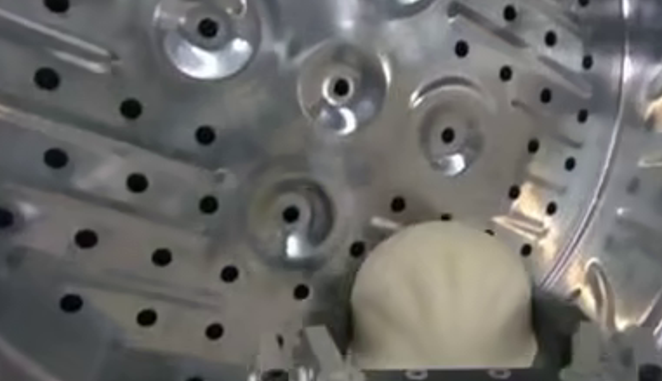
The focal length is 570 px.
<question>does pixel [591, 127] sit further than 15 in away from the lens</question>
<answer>no</answer>
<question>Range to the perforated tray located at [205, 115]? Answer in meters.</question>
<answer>approx. 0.205 m</answer>
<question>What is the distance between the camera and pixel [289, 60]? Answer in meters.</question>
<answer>approx. 0.210 m</answer>
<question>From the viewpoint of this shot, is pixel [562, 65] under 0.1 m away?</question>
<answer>no</answer>
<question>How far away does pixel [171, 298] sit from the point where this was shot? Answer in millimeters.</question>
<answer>approx. 216 mm</answer>
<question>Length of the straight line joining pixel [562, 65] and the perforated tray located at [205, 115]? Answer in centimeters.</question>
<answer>approx. 15.0 cm</answer>
